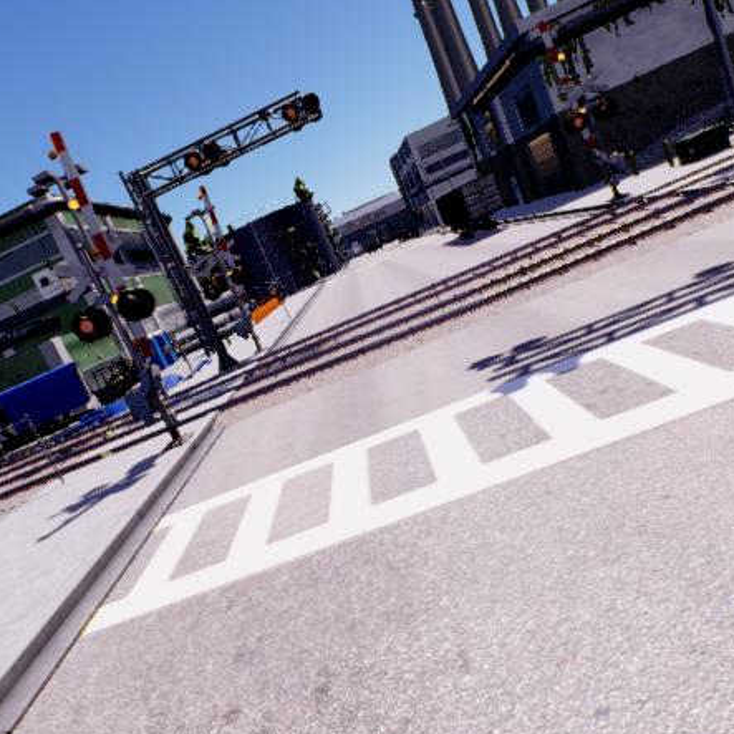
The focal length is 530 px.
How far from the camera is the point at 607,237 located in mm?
15795

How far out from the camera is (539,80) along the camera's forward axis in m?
33.6

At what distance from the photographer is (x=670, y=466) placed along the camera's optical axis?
500 centimetres

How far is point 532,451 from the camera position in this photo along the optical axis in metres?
6.18

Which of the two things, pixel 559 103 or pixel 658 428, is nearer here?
pixel 658 428

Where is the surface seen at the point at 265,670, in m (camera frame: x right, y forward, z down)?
(-0.86, 4.41, 2.52)

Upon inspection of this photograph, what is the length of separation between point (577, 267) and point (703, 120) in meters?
24.5

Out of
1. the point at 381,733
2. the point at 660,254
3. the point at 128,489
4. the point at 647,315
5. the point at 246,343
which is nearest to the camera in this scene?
the point at 381,733

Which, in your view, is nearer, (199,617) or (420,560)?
(420,560)

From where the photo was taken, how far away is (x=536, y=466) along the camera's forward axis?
5.85 metres

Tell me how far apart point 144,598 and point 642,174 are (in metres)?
29.9

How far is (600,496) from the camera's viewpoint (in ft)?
16.3

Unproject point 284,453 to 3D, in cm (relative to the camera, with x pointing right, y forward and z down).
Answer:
(-155, 959, 157)

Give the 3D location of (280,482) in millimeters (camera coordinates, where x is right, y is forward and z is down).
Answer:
(-1390, 8264, 1816)

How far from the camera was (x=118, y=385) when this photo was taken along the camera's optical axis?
32.1m

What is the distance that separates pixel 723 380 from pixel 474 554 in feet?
11.3

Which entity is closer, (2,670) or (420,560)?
(420,560)

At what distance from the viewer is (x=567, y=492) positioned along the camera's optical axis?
17.0 ft

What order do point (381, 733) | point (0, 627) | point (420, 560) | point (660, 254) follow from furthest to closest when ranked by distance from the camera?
point (660, 254)
point (0, 627)
point (420, 560)
point (381, 733)

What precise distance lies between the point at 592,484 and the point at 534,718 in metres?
2.43

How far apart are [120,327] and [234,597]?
8.34 metres

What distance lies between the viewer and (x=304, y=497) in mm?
7392

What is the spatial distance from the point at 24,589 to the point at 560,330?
9.76 metres
